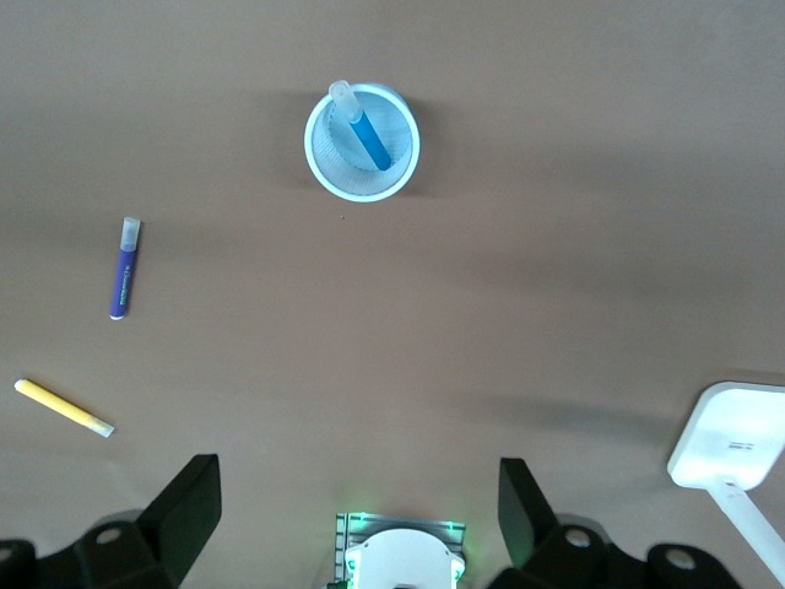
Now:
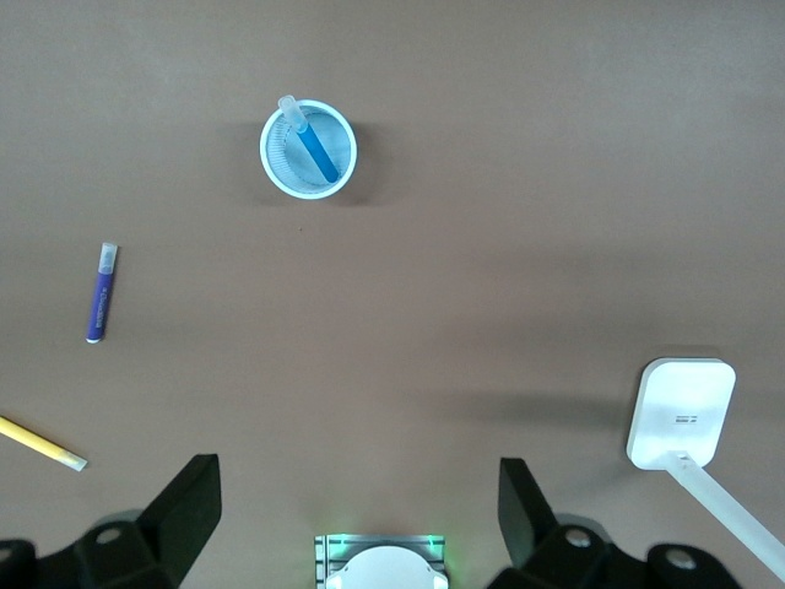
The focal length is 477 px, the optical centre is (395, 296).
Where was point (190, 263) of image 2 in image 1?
[219, 245]
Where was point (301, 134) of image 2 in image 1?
[353, 124]
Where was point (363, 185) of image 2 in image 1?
[418, 174]
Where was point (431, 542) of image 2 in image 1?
[451, 527]
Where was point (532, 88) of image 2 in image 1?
[635, 72]
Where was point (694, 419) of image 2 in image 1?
[750, 446]
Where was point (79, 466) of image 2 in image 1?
[106, 432]
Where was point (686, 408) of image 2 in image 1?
[743, 435]
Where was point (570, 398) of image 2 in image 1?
[617, 411]
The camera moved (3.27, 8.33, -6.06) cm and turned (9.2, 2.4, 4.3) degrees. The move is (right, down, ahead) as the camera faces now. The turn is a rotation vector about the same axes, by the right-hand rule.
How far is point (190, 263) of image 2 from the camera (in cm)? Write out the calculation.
Match in image 1: (219, 245)
Lens distortion: small
Corrected for the turn = (219, 245) rotated by (-9.2, -2.4, -4.3) degrees = (196, 336)
Parallax in y = 336 − 263 = 73 px
Pixels from centre = 336 − 296 = 40 px
Depth = (focal length × move down − pixels from centre × move ahead) / parallax = (477 × 8.33 − 40 × (-6.06)) / 73 = (3973.41 − (-242.4)) / 73 = 4215.81 / 73 = 57.8 cm
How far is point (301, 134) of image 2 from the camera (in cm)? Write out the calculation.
Match in image 1: (353, 124)
Lens distortion: small
Corrected for the turn = (353, 124) rotated by (-9.2, -2.4, -4.3) degrees = (325, 210)
Parallax in y = 210 − 134 = 76 px
Pixels from centre = 210 − 296 = -86 px
Depth = (focal length × move down − pixels from centre × move ahead) / parallax = (477 × 8.33 − (-86) × (-6.06)) / 76 = (3973.41 − 521.16) / 76 = 3452.25 / 76 = 45.4 cm
